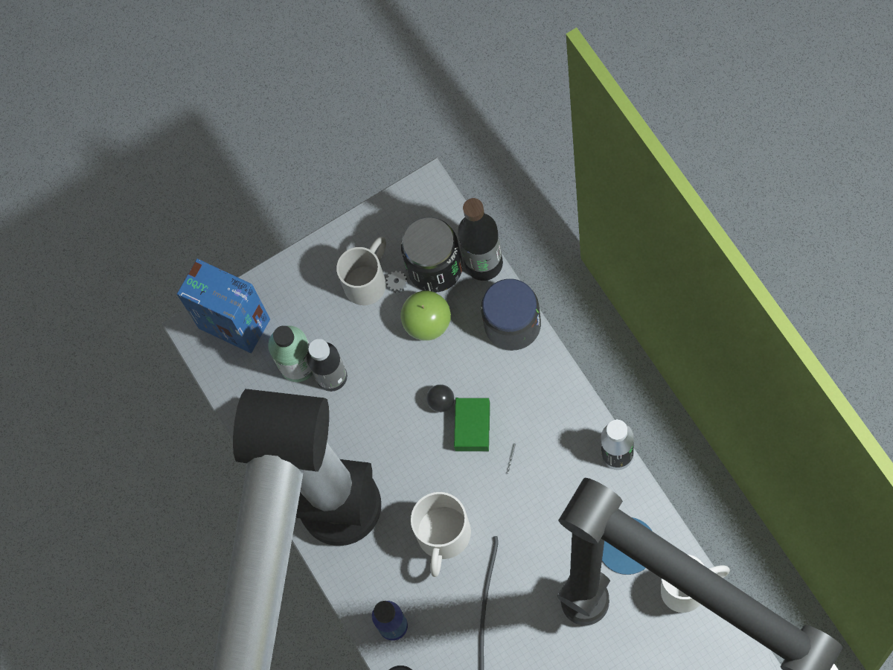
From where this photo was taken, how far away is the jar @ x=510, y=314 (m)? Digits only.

3.0

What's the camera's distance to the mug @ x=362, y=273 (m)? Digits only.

3.2

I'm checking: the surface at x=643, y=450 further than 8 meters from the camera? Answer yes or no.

no

